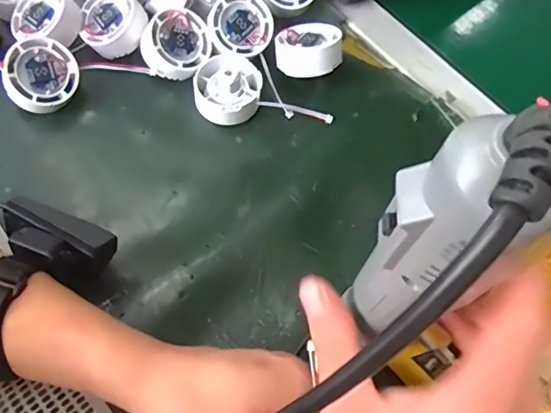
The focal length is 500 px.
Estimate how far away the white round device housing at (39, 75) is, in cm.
39.6
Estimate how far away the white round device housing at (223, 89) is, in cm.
41.2
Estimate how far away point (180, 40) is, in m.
0.407
